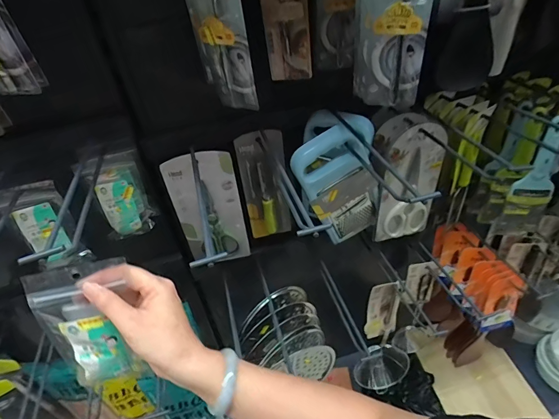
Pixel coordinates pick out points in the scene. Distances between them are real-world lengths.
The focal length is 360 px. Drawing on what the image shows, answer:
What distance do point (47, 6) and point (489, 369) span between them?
1.68 m

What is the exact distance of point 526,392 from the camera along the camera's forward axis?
1.32m

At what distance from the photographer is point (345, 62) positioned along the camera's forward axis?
22.29 inches

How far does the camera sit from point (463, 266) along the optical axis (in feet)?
3.00

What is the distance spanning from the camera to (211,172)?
2.089 feet

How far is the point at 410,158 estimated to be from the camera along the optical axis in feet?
2.14

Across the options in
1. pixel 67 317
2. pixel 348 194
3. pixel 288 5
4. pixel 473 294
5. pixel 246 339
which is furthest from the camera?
pixel 473 294

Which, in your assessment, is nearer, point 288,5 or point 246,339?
point 288,5

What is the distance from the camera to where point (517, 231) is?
799 millimetres

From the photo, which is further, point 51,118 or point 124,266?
point 51,118

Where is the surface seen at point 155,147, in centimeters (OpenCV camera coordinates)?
(-24.4, -12.3, 70.9)

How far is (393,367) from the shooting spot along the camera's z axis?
3.530 feet

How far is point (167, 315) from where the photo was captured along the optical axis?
33.5 cm

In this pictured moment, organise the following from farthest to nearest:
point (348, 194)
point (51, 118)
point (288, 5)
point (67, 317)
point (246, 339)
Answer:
1. point (246, 339)
2. point (348, 194)
3. point (51, 118)
4. point (288, 5)
5. point (67, 317)

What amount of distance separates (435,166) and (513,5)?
0.29m

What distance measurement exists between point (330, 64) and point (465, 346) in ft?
2.98

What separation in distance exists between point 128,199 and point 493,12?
560 millimetres

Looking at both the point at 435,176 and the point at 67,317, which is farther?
the point at 435,176

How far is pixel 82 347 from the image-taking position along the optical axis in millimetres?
363

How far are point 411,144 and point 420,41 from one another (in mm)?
266

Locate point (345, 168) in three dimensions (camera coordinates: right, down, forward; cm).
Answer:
(11.4, -7.0, 62.0)

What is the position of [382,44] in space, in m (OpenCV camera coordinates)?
(0.116, -0.186, 0.404)

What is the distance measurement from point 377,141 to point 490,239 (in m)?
0.44
